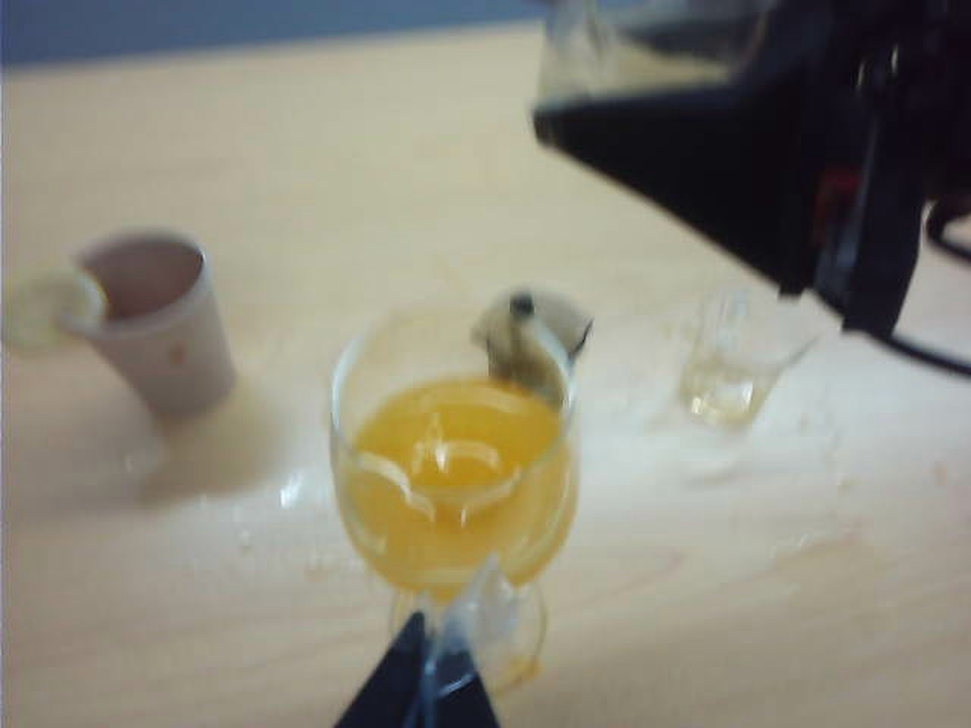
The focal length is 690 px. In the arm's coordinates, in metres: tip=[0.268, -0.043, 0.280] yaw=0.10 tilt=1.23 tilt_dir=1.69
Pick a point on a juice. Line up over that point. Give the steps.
Juice: at (460, 473)
Where the gripper would land: below the picture
Offset right in the picture ≈ -0.007 m
Offset up in the picture ≈ 0.082 m
Picture right, in the arm's axes = (cos(yaw), sin(yaw)) = (cos(0.10), sin(0.10)) = (0.995, 0.100)
Picture up, in the arm's axes = (-sin(yaw), cos(yaw)) = (-0.100, 0.995)
Move = offset right × picture right + offset up × picture up = -0.007 × (0.995, 0.100) + 0.082 × (-0.100, 0.995) = (-0.015, 0.081) m
Goal = tip + move = (0.268, -0.043) + (-0.015, 0.081) = (0.253, 0.038) m
Length of the move = √((-0.015)² + 0.081²) = 0.082 m
Lined up before moving (within 0.02 m)? 0.082 ≥ 0.02, so no
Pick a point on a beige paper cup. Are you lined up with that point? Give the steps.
Beige paper cup: at (160, 334)
Where the gripper would land: below the picture
Offset right in the picture ≈ -0.167 m
Offset up in the picture ≈ 0.202 m
Picture right, in the arm's axes = (cos(yaw), sin(yaw)) = (cos(0.10), sin(0.10)) = (0.995, 0.100)
Picture up, in the arm's axes = (-sin(yaw), cos(yaw)) = (-0.100, 0.995)
Move = offset right × picture right + offset up × picture up = -0.167 × (0.995, 0.100) + 0.202 × (-0.100, 0.995) = (-0.186, 0.184) m
Goal = tip + move = (0.268, -0.043) + (-0.186, 0.184) = (0.082, 0.141) m
Length of the move = √((-0.186)² + 0.184²) = 0.262 m
Lined up (within 0.02 m)? 0.262 ≥ 0.02, so no
